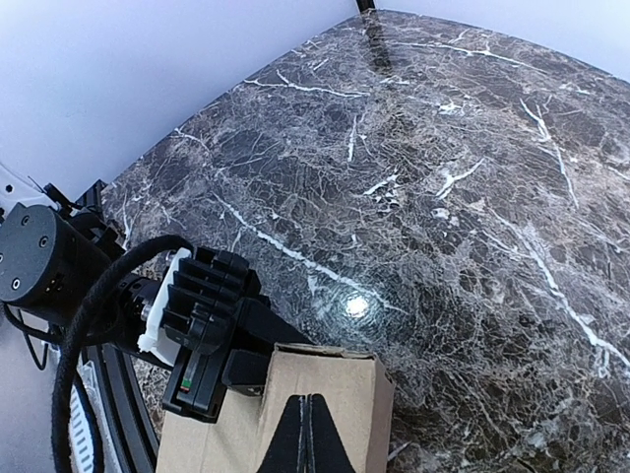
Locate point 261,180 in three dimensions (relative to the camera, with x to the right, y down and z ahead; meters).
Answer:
(-0.053, -0.068, 0.396)

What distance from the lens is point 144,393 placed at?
281 millimetres

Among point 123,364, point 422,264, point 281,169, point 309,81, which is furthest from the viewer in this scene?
point 309,81

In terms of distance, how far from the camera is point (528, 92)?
33.0cm

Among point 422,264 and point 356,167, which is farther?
point 356,167

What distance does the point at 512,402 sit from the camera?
179 millimetres

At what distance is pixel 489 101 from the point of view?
1.124 feet

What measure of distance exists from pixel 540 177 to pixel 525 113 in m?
0.10

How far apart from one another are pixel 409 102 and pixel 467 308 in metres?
0.27

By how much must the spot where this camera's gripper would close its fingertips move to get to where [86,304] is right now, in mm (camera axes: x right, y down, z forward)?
(-73, -30, 1)

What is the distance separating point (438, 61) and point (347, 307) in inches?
15.24

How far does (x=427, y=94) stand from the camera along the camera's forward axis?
15.22 inches

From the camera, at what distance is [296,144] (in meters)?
0.41

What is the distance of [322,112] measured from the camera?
436 millimetres

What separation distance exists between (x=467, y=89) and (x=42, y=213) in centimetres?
44.8

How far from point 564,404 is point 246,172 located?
1.333 feet

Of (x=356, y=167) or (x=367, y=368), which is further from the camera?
(x=356, y=167)

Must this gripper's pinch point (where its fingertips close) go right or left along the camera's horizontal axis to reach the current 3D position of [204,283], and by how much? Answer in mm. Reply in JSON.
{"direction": "left", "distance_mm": 34}

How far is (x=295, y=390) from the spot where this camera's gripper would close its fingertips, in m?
0.06

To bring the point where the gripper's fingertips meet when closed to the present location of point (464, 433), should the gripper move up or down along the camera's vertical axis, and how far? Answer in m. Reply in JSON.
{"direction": "down", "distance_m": 0.077}

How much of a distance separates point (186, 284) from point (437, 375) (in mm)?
186

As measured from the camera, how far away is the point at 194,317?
0.10 metres

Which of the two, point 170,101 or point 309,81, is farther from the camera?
point 170,101

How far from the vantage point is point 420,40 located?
47.7cm

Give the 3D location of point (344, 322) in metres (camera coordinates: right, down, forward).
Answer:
(0.030, 0.067, 0.260)

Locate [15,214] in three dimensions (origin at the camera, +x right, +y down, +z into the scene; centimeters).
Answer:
(-16.3, -1.3, 14.0)

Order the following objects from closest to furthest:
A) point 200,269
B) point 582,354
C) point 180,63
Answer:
1. point 200,269
2. point 582,354
3. point 180,63
